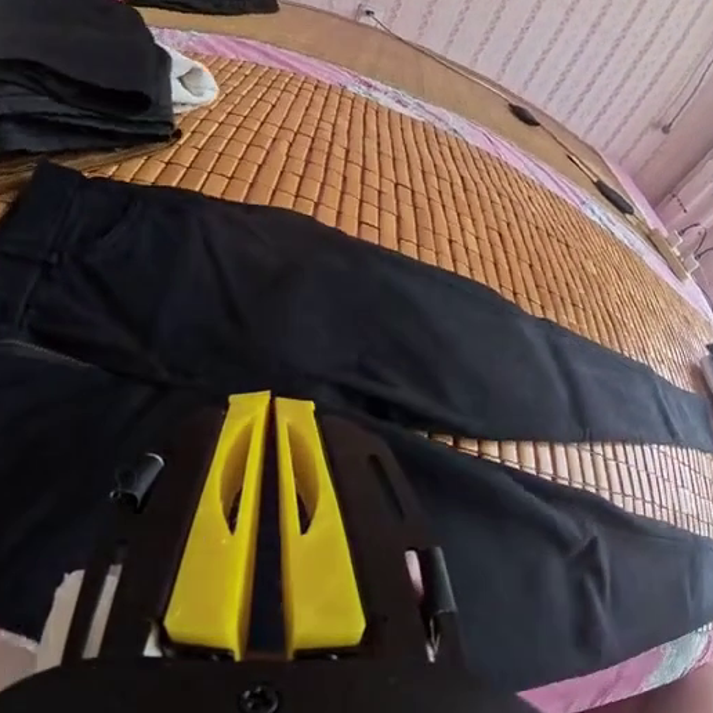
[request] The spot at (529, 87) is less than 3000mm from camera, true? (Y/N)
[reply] Y.
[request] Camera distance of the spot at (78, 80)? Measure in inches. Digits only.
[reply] 8.8
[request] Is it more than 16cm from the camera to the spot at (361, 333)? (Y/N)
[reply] Y.
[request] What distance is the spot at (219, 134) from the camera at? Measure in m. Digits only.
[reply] 0.408
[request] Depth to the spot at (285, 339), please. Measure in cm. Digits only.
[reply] 26.9
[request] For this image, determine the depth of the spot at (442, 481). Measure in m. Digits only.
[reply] 0.253
